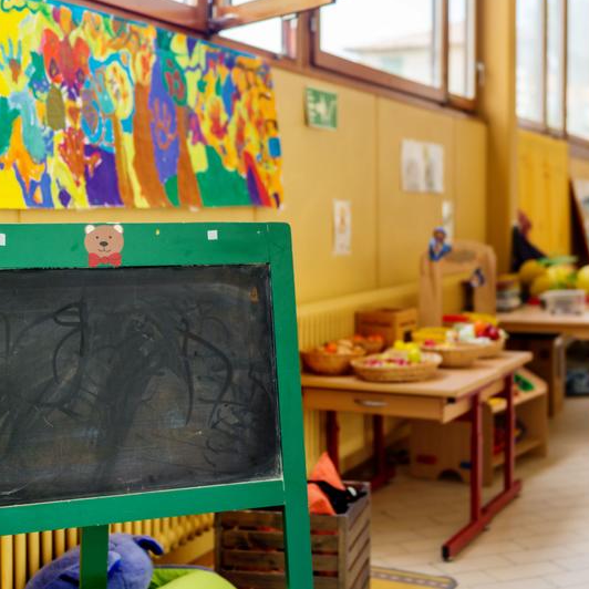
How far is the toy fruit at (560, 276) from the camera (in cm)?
564.1
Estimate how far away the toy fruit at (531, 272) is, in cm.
595.7
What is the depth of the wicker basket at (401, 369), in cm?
340.0
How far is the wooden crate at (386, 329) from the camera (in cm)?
411.7
